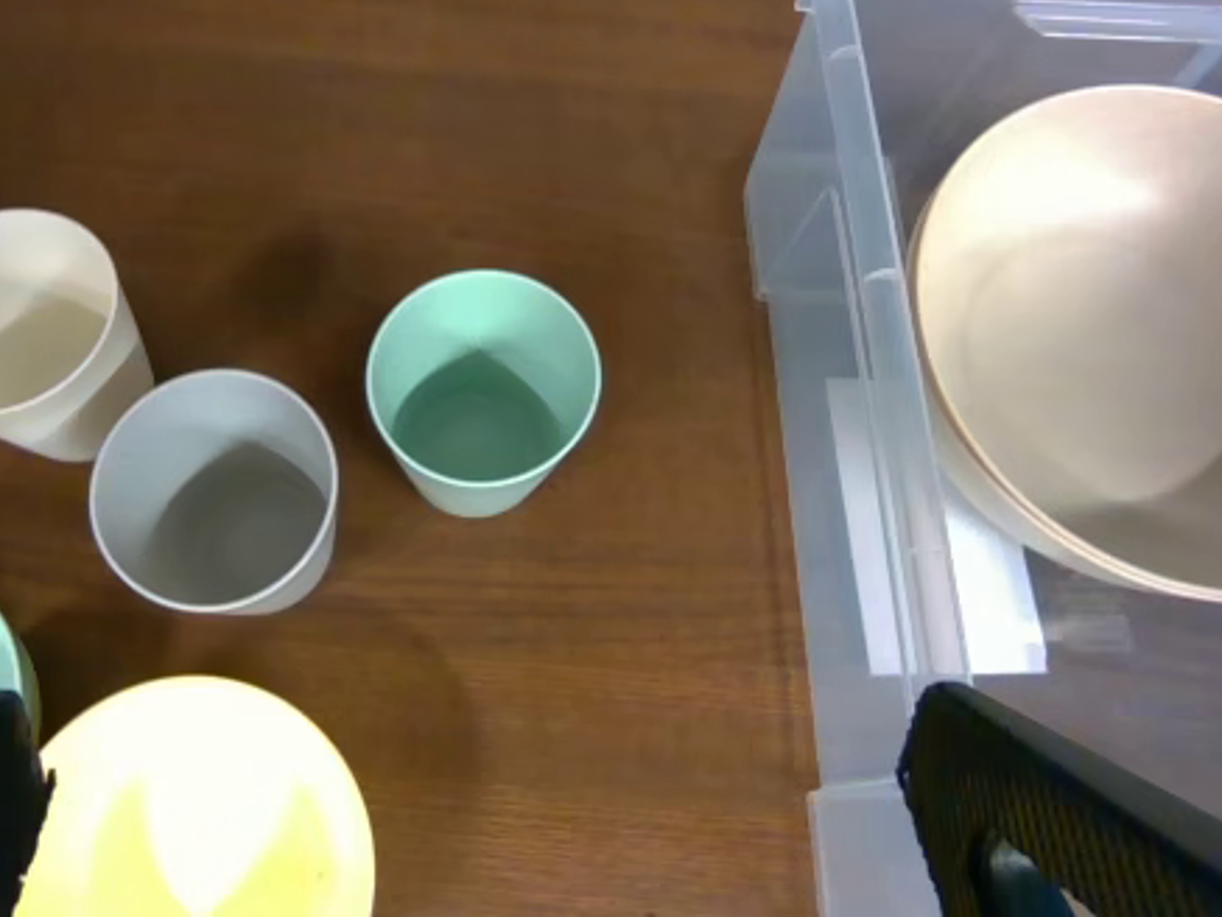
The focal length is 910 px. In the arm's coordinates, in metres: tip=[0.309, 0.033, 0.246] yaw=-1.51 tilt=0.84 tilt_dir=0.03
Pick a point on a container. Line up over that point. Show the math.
Container: at (980, 12)
Where the gripper would land: (455, 771)
Gap right in the picture ≈ 0.197 m
Gap up in the picture ≈ 0.275 m
Picture right, in the arm's axes = (cos(yaw), sin(yaw)) = (cos(-1.51), sin(-1.51)) = (0.061, -0.998)
Picture up, in the arm's axes = (-sin(yaw), cos(yaw)) = (0.998, 0.061)
Move = gap right * picture right + gap up * picture up = 0.197 * (0.061, -0.998) + 0.275 * (0.998, 0.061) = (0.286, -0.180) m
Goal = tip + move = (0.309, 0.033) + (0.286, -0.180) = (0.595, -0.147) m
Distance to move = sqrt(0.286^2 + (-0.180)^2) = 0.338 m
Lined up to begin with (within 0.02 m)? 0.338 >= 0.02, so no
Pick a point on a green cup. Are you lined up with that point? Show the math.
Green cup: at (485, 356)
Where the gripper would land: (455, 771)
Gap right in the picture ≈ 0.008 m
Gap up in the picture ≈ 0.155 m
Picture right, in the arm's axes = (cos(yaw), sin(yaw)) = (cos(-1.51), sin(-1.51)) = (0.061, -0.998)
Picture up, in the arm's axes = (-sin(yaw), cos(yaw)) = (0.998, 0.061)
Move = gap right * picture right + gap up * picture up = 0.008 * (0.061, -0.998) + 0.155 * (0.998, 0.061) = (0.155, 0.001) m
Goal = tip + move = (0.309, 0.033) + (0.155, 0.001) = (0.464, 0.034) m
Distance to move = sqrt(0.155^2 + 0.001^2) = 0.155 m
Lined up (within 0.02 m)? 0.155 >= 0.02, so no
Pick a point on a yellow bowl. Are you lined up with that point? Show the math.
Yellow bowl: at (205, 817)
Where the gripper would land: (455, 771)
Gap right in the picture ≈ -0.089 m
Gap up in the picture ≈ -0.017 m
Picture right, in the arm's axes = (cos(yaw), sin(yaw)) = (cos(-1.51), sin(-1.51)) = (0.061, -0.998)
Picture up, in the arm's axes = (-sin(yaw), cos(yaw)) = (0.998, 0.061)
Move = gap right * picture right + gap up * picture up = -0.089 * (0.061, -0.998) + (-0.017) * (0.998, 0.061) = (-0.022, 0.088) m
Goal = tip + move = (0.309, 0.033) + (-0.022, 0.088) = (0.287, 0.121) m
Distance to move = sqrt((-0.022)^2 + 0.088^2) = 0.091 m
Lined up (within 0.02 m)? 0.091 >= 0.02, so no
